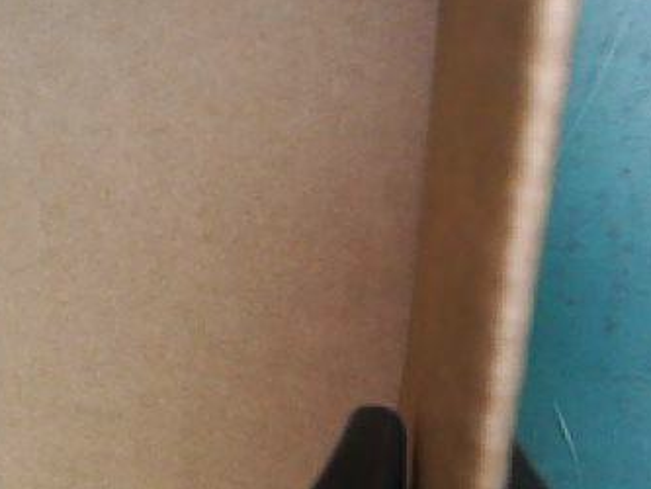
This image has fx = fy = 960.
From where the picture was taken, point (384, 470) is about 0.102 meters away.
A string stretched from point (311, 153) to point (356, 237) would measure 0.018 meters.
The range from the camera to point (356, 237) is 0.184 meters.
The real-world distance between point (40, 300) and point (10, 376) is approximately 0.017 meters.
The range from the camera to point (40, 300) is 0.198 meters.
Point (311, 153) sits 0.183 meters from the camera.
